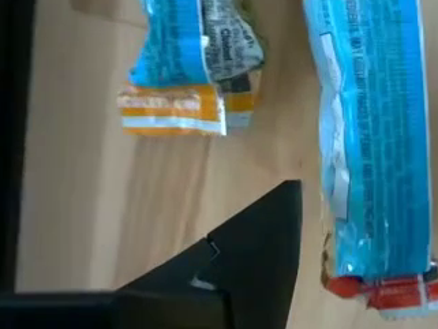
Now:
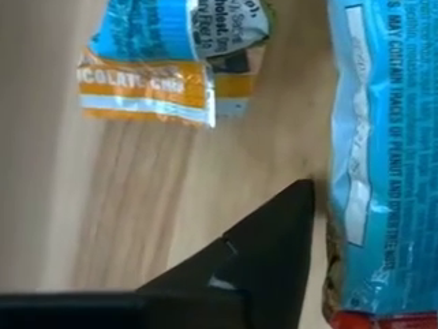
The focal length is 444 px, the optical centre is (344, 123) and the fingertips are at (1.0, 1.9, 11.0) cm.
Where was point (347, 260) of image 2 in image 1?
[337, 233]
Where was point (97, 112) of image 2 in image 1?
[134, 130]
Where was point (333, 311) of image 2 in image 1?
[329, 278]
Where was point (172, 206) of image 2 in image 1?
[195, 205]
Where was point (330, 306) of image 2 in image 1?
[327, 274]
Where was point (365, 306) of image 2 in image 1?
[354, 270]
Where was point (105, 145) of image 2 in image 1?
[140, 156]
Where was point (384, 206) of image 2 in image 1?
[360, 185]
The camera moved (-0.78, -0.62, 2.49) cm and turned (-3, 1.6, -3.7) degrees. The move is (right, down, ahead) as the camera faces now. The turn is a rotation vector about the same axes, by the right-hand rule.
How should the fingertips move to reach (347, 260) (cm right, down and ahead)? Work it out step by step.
In image 1: (337, 233)
Lens distortion: small
Corrected for the turn = (337, 233) rotated by (3, -1.6, 3.7) degrees = (318, 208)
Disparity in y = 208 − 260 = -52 px
Pixels from centre = 208 − 123 = 85 px
Depth = (focal length × move down − pixels from centre × move ahead) / disparity = (444 × (-0.62) − 85 × 2.49) / (-52) = (-275.28 − 211.65) / (-52) = -486.93 / (-52) = 9.4 cm
Right of the camera = (x − centre x) × depth / focal length = (347 − 344) × 9.4 / 444 = 0.1 cm
Down from the camera = (y − centre y) × depth / focal length = (260 − 123) × 9.4 / 444 = 2.9 cm
Offset = (right, down, depth) − fingertips = (0.1, 2.9, 9.4) − (1.0, 1.9, 11.0) = (-0.9, 1.0, -1.6) cm
Between the fingers? yes
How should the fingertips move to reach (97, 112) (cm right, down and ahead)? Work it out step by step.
In image 1: (134, 130)
Lens distortion: small
Corrected for the turn = (134, 130) rotated by (3, -1.6, 3.7) degrees = (119, 93)
Disparity in x = 119 − 97 = 22 px
Pixels from centre = 119 − 344 = -225 px
Depth = (focal length × move right − pixels from centre × move ahead) / disparity = (444 × (-0.78) − (-225) × 2.49) / 22 = (-346.32 − (-560.25)) / 22 = 213.93 / 22 = 9.7 cm
Right of the camera = (x − centre x) × depth / focal length = (97 − 344) × 9.7 / 444 = -5.4 cm
Down from the camera = (y − centre y) × depth / focal length = (112 − 123) × 9.7 / 444 = -0.2 cm
Offset = (right, down, depth) − fingertips = (-5.4, -0.2, 9.7) − (1.0, 1.9, 11.0) = (-6.4, -2.1, -1.3) cm
Between the fingers? no
